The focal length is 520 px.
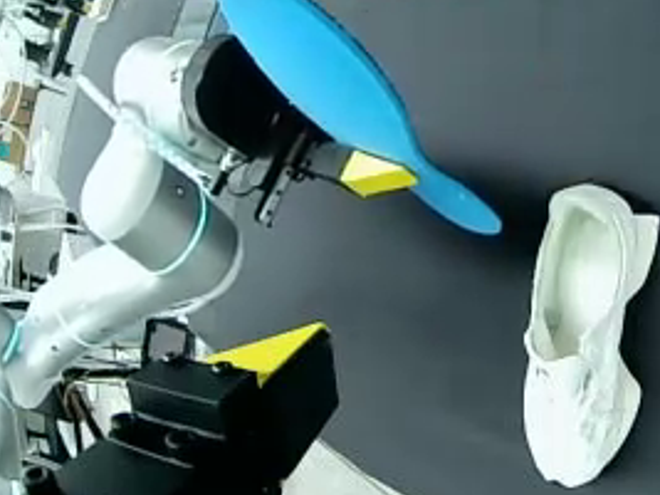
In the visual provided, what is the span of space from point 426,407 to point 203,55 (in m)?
0.466

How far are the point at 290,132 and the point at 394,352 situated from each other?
378 millimetres

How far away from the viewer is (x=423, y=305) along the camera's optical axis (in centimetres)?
61.5

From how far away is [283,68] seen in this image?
0.805 feet

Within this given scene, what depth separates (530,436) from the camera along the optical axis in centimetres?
46.5

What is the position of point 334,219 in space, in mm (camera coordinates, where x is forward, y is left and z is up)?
(742, -7, 40)

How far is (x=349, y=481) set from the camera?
5.945ft

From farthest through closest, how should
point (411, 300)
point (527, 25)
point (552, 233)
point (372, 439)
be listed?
point (372, 439), point (411, 300), point (527, 25), point (552, 233)

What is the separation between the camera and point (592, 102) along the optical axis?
1.530 ft

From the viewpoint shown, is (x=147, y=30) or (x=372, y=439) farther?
(x=147, y=30)

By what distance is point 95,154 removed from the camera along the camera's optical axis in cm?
173.7

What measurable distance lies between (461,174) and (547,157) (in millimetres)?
111

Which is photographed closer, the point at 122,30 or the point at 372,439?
the point at 372,439

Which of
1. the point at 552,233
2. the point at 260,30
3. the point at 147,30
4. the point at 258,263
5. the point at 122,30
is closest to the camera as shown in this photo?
the point at 260,30

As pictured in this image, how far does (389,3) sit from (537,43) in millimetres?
268

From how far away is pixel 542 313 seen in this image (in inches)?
16.11

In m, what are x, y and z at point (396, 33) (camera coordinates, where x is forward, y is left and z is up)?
(0.681, -0.084, 0.297)

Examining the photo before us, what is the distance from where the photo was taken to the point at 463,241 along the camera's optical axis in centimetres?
57.7

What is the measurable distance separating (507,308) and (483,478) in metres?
0.209

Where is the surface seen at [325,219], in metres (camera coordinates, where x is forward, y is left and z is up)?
(0.758, 0.007, 0.040)

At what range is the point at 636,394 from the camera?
413mm

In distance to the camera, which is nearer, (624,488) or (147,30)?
(624,488)

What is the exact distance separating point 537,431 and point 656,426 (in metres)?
0.115
